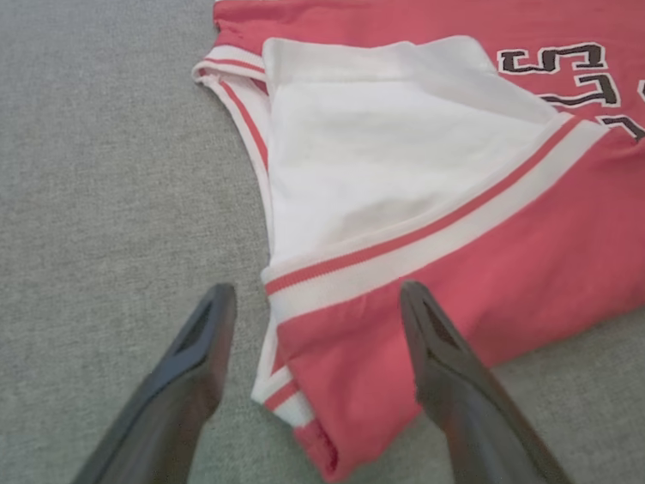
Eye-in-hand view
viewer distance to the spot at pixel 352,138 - 6.7 inches
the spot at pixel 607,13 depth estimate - 10.5 inches
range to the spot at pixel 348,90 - 7.3 inches
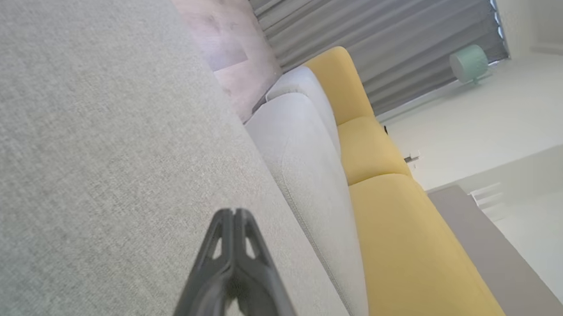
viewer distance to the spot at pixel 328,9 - 136.6 inches
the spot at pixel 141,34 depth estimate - 10.4 inches
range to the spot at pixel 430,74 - 142.2 inches
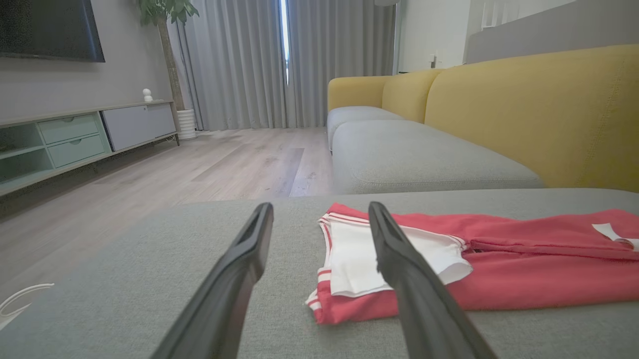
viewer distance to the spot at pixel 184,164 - 80.7 inches
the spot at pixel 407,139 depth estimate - 37.0 inches
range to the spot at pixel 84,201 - 55.8 inches
